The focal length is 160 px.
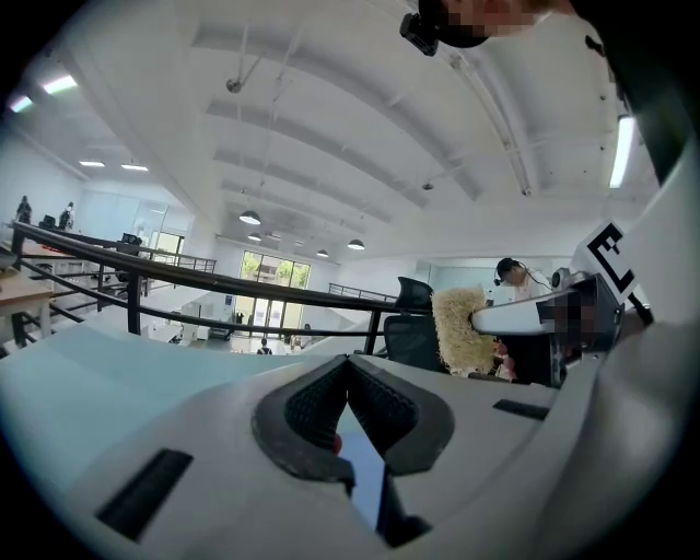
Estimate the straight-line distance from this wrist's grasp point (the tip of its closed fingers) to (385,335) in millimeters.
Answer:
659

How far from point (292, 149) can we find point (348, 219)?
3.155m

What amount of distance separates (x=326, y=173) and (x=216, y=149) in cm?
277.9

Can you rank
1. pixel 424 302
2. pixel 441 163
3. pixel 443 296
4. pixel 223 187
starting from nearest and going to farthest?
pixel 443 296
pixel 424 302
pixel 441 163
pixel 223 187

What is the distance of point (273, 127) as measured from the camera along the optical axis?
2.259m

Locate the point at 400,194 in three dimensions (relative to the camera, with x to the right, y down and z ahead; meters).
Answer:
(1.382, -1.969, 3.776)

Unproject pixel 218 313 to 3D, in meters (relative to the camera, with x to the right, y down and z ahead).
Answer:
(-5.001, 1.613, 5.389)

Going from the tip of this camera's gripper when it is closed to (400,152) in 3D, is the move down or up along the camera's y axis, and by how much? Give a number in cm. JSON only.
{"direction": "up", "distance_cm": 235.5}

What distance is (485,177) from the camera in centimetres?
242.1

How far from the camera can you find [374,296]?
5687 millimetres

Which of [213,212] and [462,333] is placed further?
[213,212]

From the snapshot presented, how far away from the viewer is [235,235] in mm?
5602

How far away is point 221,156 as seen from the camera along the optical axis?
283.8 cm

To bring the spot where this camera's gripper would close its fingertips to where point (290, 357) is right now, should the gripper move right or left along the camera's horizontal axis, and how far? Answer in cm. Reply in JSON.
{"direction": "left", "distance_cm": 23.4}

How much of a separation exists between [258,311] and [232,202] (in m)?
4.193

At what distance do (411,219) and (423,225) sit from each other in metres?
0.514

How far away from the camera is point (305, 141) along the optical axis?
8.449ft

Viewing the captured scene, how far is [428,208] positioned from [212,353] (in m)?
5.085

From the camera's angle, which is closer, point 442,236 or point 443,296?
point 443,296

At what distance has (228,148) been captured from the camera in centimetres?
271.4

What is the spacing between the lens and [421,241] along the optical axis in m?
4.270

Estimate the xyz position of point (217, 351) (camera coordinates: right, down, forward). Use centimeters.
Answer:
(-47.0, 29.0, 47.4)

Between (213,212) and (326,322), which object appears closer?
(213,212)

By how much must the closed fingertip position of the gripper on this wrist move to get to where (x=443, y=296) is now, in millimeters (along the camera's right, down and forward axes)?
(94, -28, 46)

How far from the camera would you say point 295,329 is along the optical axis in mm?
859

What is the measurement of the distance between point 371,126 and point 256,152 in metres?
2.585

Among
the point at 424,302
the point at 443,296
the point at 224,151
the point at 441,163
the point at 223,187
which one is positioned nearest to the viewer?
the point at 443,296
